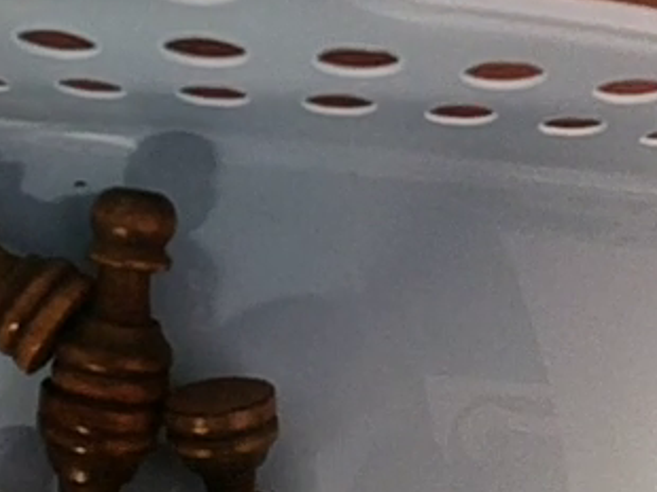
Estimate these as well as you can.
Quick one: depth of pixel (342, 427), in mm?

102 mm

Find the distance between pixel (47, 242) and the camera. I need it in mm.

97 mm

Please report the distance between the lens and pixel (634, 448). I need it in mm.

107 mm

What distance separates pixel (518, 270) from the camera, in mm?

105 mm

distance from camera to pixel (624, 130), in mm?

84 mm

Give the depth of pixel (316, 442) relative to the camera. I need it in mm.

102 mm

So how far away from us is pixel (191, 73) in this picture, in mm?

73 mm

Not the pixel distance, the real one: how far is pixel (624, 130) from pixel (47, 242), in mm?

79 mm

